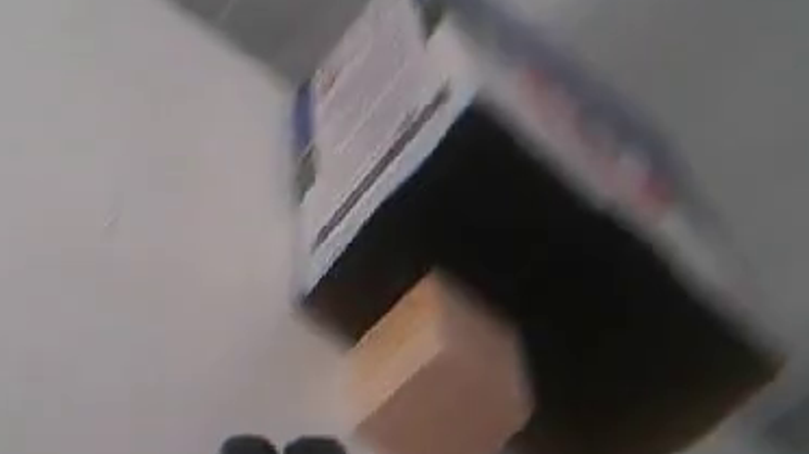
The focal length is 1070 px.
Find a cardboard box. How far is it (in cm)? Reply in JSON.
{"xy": [459, 148], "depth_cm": 51.2}
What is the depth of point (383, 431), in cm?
51.6
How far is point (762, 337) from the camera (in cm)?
56.7
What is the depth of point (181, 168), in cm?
60.5
